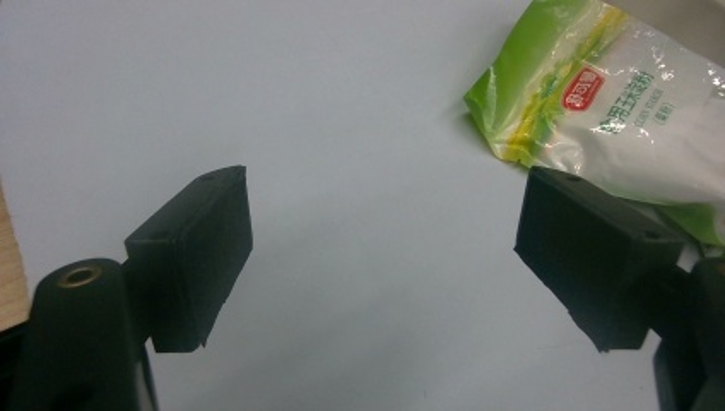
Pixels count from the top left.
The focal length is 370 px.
closer one? the spot at pixel <320, 220> / the spot at pixel <214, 31>
Answer in a sentence. Answer: It's the spot at pixel <320, 220>.
What depth does the camera see the spot at pixel <580, 158> at (metres)? Tell me briefly. Answer: 0.225 meters from the camera.
I want to know how far the spot at pixel <178, 52> is from the camera. (in metres) Tell me briefly. Answer: About 0.249 meters.
What distance is the spot at pixel <31, 74> from the camera at (metres)? Answer in a sentence. Answer: It's roughly 0.220 meters from the lens.
What is the depth separation between the spot at pixel <512, 283> and the spot at pixel <397, 136>, the farther of the two (metres)? Tell me briefly. Answer: 0.043 meters.
